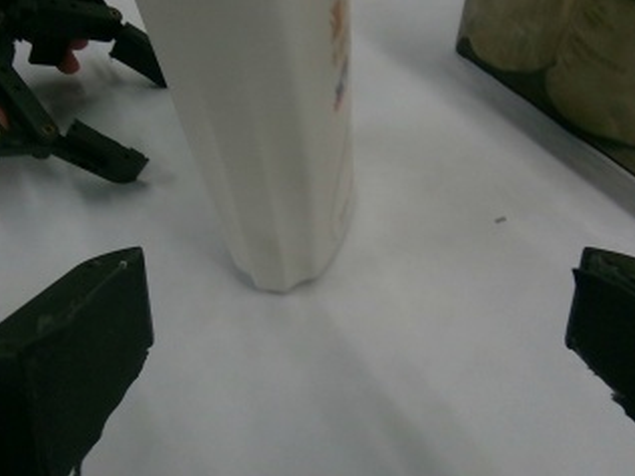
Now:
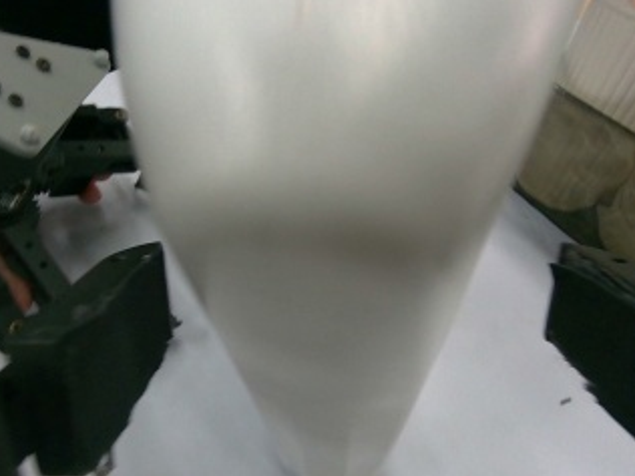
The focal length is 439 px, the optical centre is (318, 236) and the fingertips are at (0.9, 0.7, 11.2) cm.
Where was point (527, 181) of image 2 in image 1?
[480, 47]
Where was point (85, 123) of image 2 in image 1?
out of view
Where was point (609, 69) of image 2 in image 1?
out of view
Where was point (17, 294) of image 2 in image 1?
out of view
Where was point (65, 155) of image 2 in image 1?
[38, 4]
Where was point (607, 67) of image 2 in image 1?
out of view
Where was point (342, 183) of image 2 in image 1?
out of view
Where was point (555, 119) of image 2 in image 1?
out of view
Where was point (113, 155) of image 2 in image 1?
[86, 14]
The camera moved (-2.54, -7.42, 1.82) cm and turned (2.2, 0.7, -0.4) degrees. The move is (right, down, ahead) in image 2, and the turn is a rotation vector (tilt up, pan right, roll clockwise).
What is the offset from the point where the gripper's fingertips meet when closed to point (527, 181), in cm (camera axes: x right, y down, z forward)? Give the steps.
Same point in image 1: (480, 47)
Lens distortion: small
Without the rotation = (480, 47) rotated by (-2.2, -0.7, 0.4) degrees = (473, 69)
Shift in y = 69 - 181 = -112 px
Pixels from centre = 69 - 236 = -167 px
Depth = (focal length × move down - pixels from centre × move ahead) / shift = (439 × (-7.42) - (-167) × 1.82) / (-112) = (-3257.38 - (-303.94)) / (-112) = -2953.44 / (-112) = 26.4 cm
Right of the camera = (x - centre x) × depth / focal length = (527 - 318) × 26.4 / 439 = 12.6 cm
Down from the camera = (y - centre y) × depth / focal length = (181 - 236) × 26.4 / 439 = -3.3 cm
Offset = (right, down, depth) - fingertips = (12.6, -3.3, 26.4) - (0.9, 0.7, 11.2) = (11.7, -4.0, 15.2) cm
Would closing now pinch that exact spot? no
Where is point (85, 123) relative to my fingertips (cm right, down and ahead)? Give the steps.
Same point in image 1: out of view, so can't triangulate
Depth ≈ 22.4 cm
Right of the camera = (x - centre x) × depth / focal length = (85 - 318) × 22.4 / 439 = -11.9 cm
Down from the camera = (y - centre y) × depth / focal length = (123 - 236) × 22.4 / 439 = -5.8 cm
Offset = (right, down, depth) - fingertips = (-11.9, -5.8, 22.4) - (0.9, 0.7, 11.2) = (-12.8, -6.5, 11.2) cm
Would closing now pinch that exact spot? no
